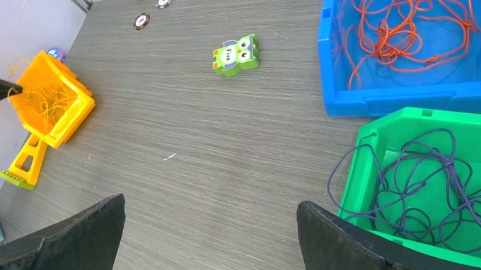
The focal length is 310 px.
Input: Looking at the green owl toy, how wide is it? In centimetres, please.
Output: 7
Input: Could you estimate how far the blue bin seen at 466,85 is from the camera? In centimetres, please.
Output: 27
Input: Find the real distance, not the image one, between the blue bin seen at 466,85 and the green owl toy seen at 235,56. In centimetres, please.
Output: 28
